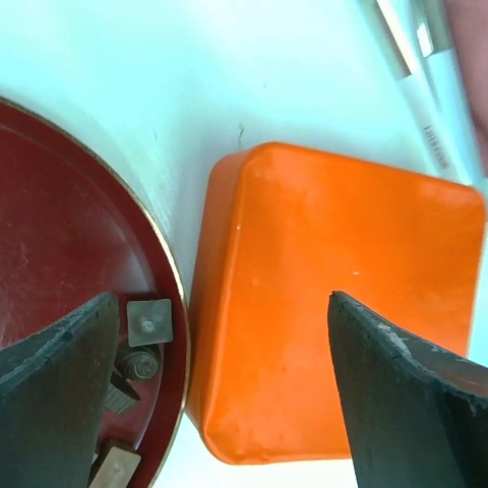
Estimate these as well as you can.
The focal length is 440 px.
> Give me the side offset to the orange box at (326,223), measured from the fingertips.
6.0 cm right
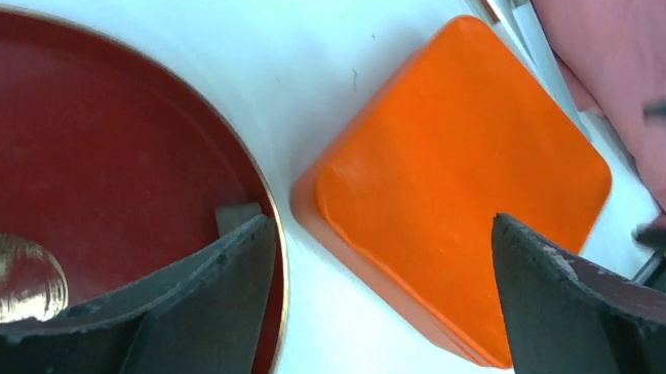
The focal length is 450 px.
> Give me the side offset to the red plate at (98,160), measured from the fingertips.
16.3 cm left
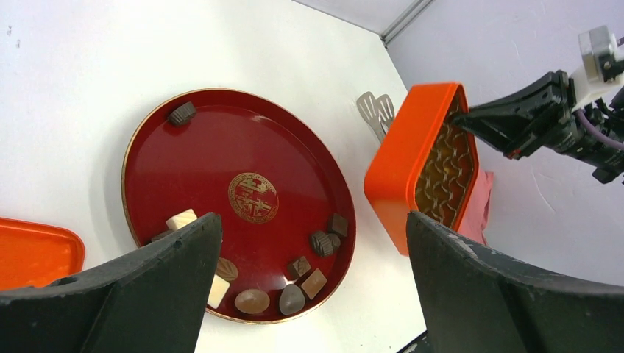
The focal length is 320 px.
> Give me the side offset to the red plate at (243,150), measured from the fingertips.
9.4 cm left
